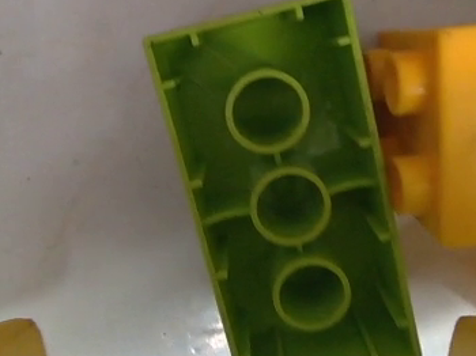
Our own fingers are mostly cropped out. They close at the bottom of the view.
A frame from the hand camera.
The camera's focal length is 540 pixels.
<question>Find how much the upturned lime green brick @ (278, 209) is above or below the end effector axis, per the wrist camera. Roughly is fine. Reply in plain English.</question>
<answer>2 centimetres up.</answer>
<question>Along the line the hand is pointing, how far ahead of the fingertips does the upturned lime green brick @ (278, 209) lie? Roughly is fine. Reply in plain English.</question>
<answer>Close to 1 centimetre.</answer>
